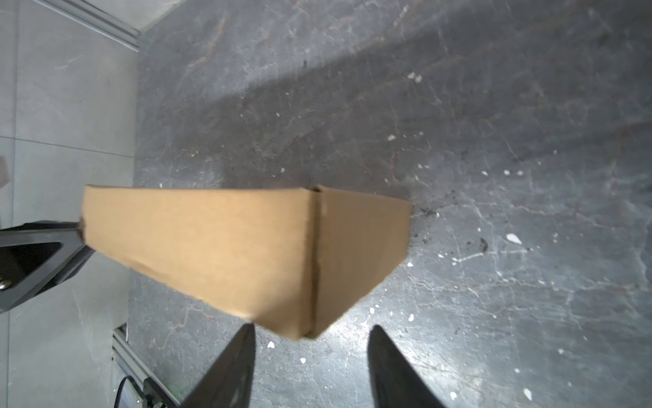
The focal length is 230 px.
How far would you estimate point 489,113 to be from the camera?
179 millimetres

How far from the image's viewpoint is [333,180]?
254mm

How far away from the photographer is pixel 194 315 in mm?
405

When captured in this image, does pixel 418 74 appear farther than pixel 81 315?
No

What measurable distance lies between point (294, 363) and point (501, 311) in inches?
8.87

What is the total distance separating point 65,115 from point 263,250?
0.714 metres

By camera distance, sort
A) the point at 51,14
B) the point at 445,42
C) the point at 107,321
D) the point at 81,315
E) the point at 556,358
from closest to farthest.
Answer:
the point at 556,358
the point at 445,42
the point at 51,14
the point at 81,315
the point at 107,321

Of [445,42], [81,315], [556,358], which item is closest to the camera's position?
[556,358]

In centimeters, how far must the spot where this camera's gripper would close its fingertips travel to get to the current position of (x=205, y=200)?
7.4

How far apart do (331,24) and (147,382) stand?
69.5cm

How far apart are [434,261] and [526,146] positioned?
0.346 ft

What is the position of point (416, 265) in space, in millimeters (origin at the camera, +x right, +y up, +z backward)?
(95, -51, -208)

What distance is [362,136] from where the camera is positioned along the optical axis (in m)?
0.236

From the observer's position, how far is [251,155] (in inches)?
12.86

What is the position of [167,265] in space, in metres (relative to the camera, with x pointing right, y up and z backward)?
(-0.079, -0.031, -0.126)

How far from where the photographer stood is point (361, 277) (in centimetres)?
11.7

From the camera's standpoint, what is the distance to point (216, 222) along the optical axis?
10.5cm

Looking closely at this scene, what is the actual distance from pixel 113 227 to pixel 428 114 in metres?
0.272

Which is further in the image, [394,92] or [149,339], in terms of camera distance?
[149,339]

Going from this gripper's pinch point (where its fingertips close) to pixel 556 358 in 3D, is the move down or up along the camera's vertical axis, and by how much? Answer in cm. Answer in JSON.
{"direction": "down", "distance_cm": 4.9}

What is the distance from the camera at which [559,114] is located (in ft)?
0.521

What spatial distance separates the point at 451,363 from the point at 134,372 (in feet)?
2.234

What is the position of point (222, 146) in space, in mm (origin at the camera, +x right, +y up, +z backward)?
(-142, 87, -364)

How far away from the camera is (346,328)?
24.5 centimetres

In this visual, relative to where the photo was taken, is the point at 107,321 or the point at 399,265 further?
the point at 107,321

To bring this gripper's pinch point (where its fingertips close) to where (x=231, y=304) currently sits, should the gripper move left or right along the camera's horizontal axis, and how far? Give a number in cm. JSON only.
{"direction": "left", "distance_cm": 3.3}

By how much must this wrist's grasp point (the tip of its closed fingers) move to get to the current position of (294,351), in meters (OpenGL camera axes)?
(-0.020, -0.118, -0.188)
